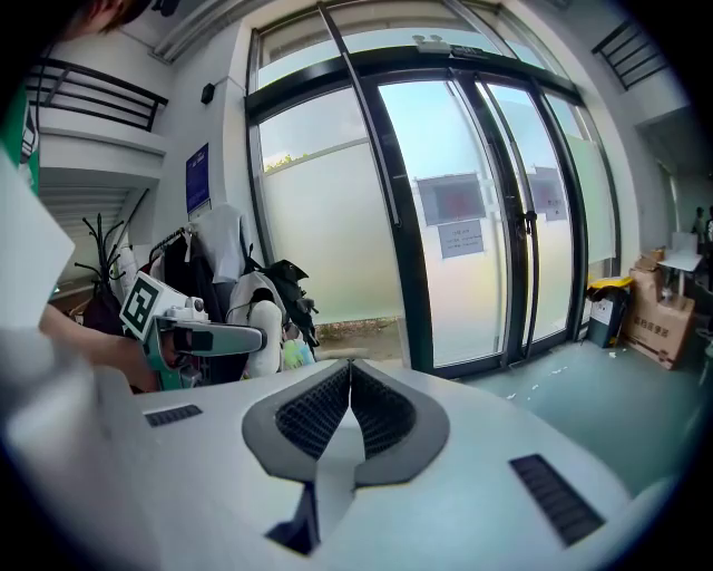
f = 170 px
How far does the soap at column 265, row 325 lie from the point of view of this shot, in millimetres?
170 millimetres
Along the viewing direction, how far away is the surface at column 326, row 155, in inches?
40.3 inches
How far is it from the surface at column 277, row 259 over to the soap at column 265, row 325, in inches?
46.2 inches
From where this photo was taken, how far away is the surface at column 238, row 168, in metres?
0.928 metres
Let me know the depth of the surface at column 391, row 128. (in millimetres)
872 millimetres
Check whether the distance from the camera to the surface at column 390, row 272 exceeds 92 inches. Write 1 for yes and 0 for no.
0
